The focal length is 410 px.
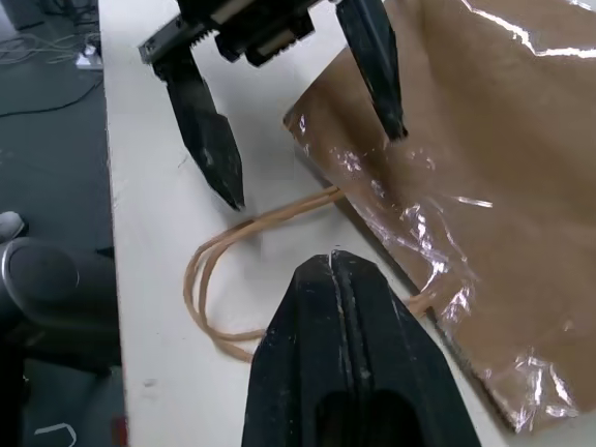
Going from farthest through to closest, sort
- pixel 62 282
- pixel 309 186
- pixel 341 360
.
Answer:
pixel 62 282
pixel 309 186
pixel 341 360

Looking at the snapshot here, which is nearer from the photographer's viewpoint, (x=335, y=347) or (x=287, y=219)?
(x=335, y=347)

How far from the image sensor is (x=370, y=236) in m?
0.193

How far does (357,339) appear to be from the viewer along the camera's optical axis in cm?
6.4

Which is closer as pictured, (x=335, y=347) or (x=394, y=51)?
(x=335, y=347)

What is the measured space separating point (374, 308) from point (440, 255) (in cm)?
11.5

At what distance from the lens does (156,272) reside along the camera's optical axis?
19.1 cm

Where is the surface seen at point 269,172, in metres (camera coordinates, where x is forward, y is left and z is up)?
(0.220, 0.015, 0.027)

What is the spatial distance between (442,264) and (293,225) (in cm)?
7.1

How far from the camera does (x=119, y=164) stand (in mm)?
235

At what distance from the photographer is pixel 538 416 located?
141mm

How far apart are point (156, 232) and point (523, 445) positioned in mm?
177

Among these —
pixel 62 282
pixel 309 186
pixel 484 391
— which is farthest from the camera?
pixel 62 282

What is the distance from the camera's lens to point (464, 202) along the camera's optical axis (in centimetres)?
18.4

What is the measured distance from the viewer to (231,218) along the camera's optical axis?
20.7 centimetres

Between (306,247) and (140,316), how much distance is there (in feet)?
0.266

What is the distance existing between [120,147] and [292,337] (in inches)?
8.48

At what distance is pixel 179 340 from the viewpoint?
0.173m

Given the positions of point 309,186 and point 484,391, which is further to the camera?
point 309,186

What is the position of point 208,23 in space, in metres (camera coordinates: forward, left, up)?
(0.174, 0.038, 0.086)

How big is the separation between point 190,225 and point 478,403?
14.8 cm

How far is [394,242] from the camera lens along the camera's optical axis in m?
0.182

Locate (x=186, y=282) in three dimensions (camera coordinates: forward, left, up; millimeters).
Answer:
(185, 51, -27)
